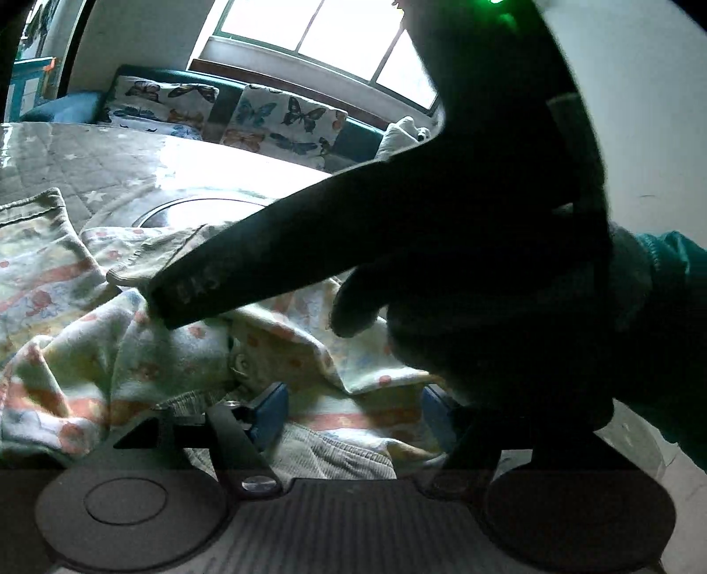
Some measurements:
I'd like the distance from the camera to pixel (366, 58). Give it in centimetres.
Approximately 218 cm.

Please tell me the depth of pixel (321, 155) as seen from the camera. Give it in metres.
1.71 m.

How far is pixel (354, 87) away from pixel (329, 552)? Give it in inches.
Close to 113 in.

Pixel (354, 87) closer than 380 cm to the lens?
yes

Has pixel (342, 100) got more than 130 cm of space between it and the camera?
yes

